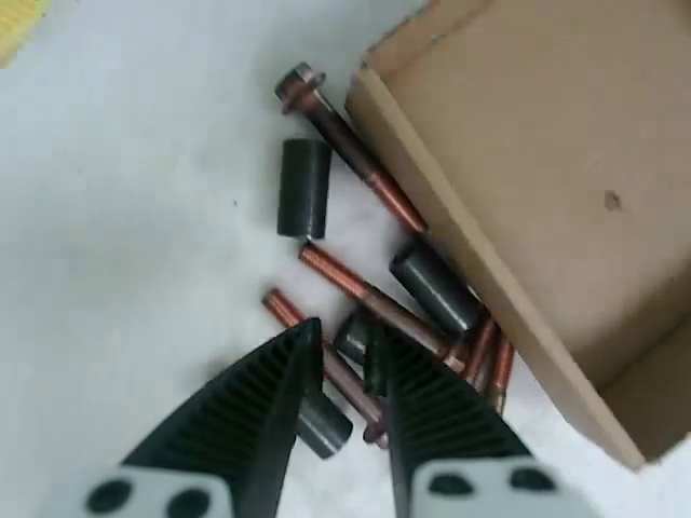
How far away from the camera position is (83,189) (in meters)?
0.177

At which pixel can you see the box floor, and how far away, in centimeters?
[540, 128], 19.5 centimeters

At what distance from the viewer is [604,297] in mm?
205

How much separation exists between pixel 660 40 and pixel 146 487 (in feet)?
0.773

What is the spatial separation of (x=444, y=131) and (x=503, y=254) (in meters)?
0.055

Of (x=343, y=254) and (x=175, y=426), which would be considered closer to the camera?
(x=175, y=426)

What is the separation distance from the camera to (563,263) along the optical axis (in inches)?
7.93

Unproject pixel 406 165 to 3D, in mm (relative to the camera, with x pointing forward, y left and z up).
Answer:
(158, -16, 31)

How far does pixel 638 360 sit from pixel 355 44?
0.173 meters

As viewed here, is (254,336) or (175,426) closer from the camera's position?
(175,426)

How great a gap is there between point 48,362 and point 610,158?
234 millimetres

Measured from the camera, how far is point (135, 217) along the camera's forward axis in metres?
0.181

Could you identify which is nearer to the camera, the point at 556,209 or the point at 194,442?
the point at 194,442

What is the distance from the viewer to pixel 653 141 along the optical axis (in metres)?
0.202

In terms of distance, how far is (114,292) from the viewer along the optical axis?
0.598ft

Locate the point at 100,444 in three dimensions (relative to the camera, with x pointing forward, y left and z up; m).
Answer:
(0.187, 0.098, -0.071)

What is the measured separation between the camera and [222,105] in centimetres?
18.1

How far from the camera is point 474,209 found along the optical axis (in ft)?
0.636
